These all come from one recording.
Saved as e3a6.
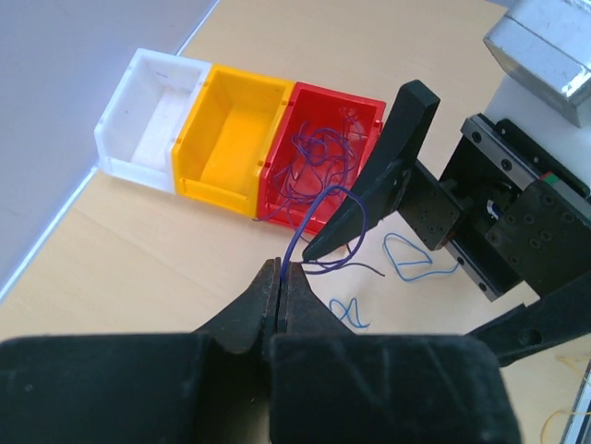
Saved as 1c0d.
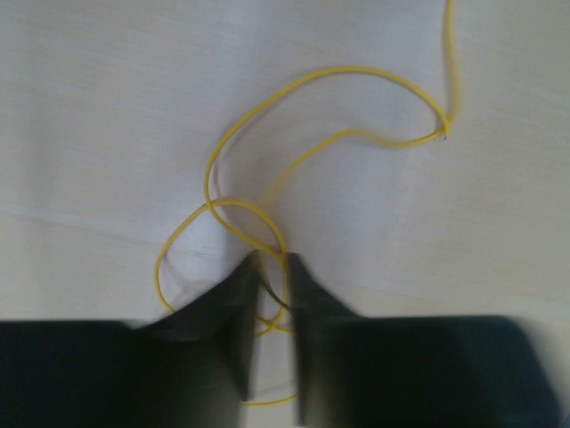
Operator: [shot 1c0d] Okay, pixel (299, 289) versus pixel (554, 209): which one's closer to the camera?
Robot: pixel (299, 289)
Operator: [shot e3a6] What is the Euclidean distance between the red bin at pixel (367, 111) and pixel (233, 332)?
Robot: about 43.1 cm
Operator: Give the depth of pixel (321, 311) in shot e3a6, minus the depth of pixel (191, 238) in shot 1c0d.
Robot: -6.7 cm
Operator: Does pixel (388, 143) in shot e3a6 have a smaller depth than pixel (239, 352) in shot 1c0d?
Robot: no
